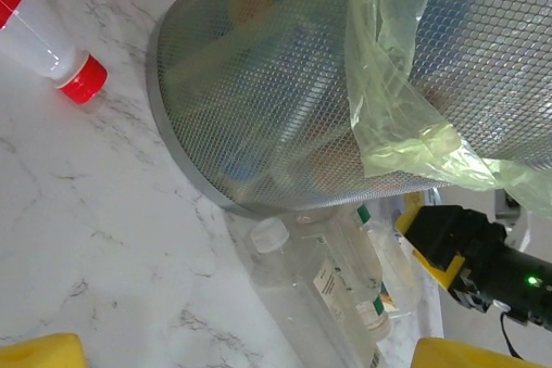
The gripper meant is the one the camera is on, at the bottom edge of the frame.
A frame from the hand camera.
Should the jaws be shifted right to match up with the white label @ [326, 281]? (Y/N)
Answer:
Y.
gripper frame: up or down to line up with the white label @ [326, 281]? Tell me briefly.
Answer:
Shift down.
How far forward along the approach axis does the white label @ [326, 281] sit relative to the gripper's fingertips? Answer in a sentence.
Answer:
Only counting the approach direction, the white label @ [326, 281] is forward of the fingertip plane by 23 centimetres.
